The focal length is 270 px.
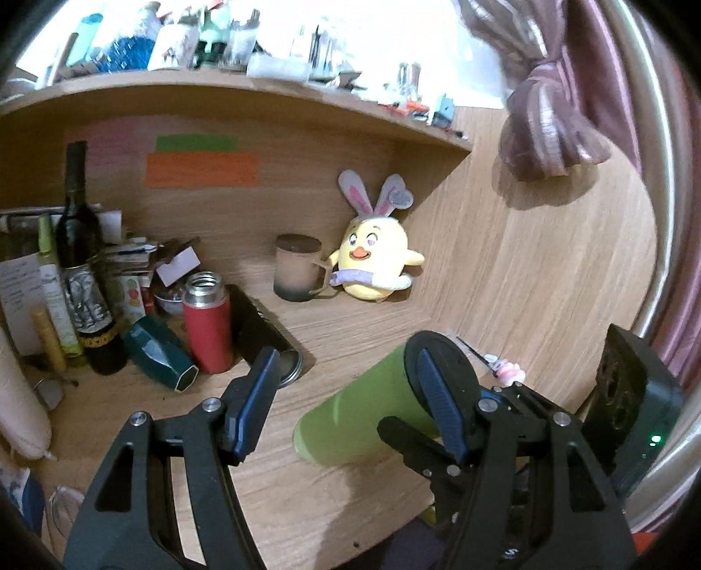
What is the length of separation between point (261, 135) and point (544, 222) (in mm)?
511

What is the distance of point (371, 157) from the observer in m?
0.57

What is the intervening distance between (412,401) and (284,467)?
0.18 meters

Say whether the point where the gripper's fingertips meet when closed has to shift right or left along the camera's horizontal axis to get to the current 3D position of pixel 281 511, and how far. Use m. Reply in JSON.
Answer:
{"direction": "left", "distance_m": 0.062}

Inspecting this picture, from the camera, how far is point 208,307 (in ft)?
0.89

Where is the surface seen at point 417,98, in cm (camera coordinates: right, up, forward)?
(14.2, 39.1, 45.2)

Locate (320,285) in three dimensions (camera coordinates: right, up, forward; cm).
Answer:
(-5.9, -0.1, 52.8)

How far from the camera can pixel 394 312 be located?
565 mm

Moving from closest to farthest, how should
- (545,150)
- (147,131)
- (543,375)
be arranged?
(545,150) < (147,131) < (543,375)

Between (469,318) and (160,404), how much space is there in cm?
53.2

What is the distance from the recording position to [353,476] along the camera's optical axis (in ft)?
0.74

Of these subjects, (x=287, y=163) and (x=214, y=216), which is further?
(x=287, y=163)

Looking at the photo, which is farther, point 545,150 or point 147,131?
point 147,131

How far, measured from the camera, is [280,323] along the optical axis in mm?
455

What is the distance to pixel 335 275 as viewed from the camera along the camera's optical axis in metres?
0.55

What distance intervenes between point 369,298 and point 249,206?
0.30 m

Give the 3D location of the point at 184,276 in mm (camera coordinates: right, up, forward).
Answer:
(-275, 15, 384)

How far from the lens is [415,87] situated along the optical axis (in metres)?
0.46

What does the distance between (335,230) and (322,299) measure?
0.541ft

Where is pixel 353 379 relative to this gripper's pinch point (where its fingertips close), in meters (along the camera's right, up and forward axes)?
(0.005, -0.098, 0.233)

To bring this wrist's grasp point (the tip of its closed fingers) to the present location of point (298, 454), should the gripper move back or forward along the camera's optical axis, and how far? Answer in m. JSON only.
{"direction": "forward", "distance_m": 0.105}

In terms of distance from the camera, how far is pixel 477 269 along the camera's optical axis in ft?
1.52

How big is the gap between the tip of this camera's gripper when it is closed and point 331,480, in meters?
0.18

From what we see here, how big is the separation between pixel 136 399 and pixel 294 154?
1.603 ft

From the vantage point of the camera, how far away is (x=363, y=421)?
150mm

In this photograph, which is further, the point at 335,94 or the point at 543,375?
the point at 543,375

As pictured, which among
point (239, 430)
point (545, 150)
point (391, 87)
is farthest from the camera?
point (391, 87)
